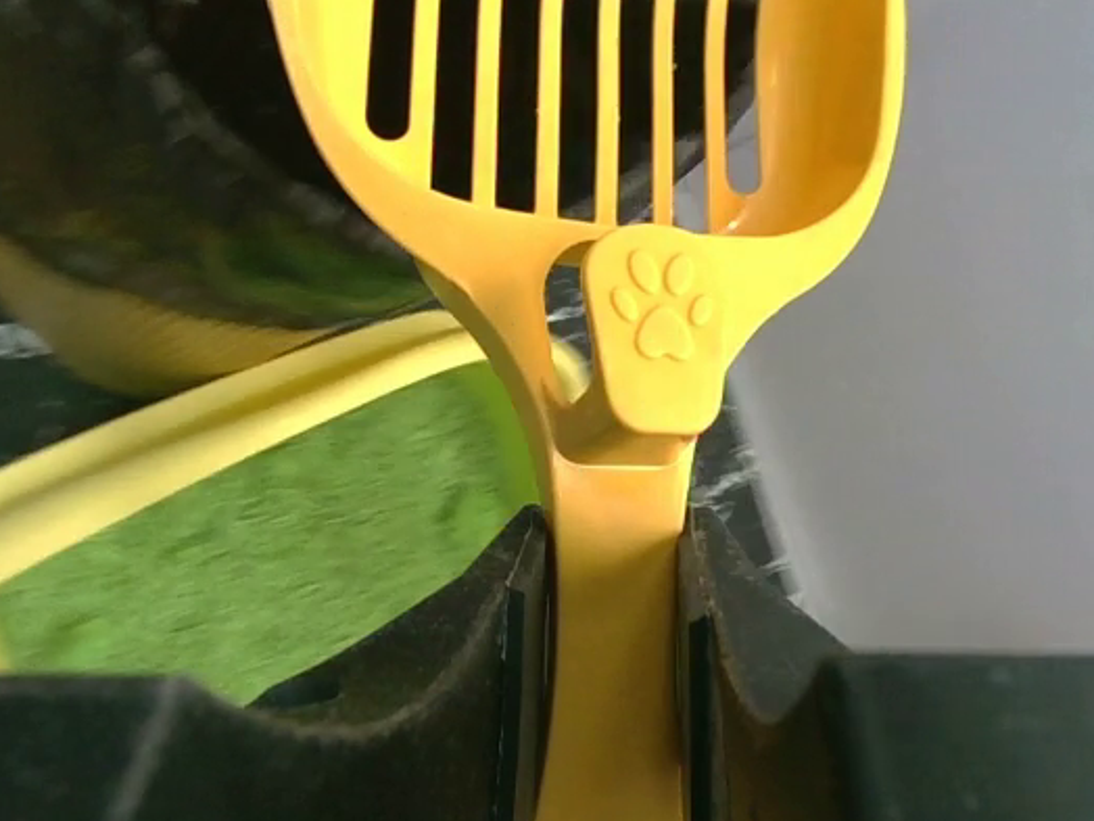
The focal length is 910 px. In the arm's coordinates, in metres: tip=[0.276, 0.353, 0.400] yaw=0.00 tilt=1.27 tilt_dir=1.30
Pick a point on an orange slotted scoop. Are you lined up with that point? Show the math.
Orange slotted scoop: pixel (683, 289)
Where the gripper would land, going straight down: (122, 636)
Offset right in the picture ≈ -0.018 m, after correcting for the viewing angle (in raw pixels, the point is right of the landing spot)
Offset up in the picture ≈ 0.023 m
Picture right, in the arm's axes = (cos(yaw), sin(yaw)) = (cos(0.00), sin(0.00)) = (1.000, 0.000)
Picture up, in the arm's axes = (-sin(yaw), cos(yaw)) = (0.000, 1.000)
Move = offset right · picture right + offset up · picture up = -0.018 · (1.000, 0.000) + 0.023 · (0.000, 1.000) = (-0.018, 0.023) m
New position = tip + move = (0.276, 0.353) + (-0.018, 0.023) = (0.258, 0.376) m
Distance to move = √((-0.018)² + 0.023²) = 0.029 m
Lined up (within 0.02 m)? 0.029 ≥ 0.02, so no
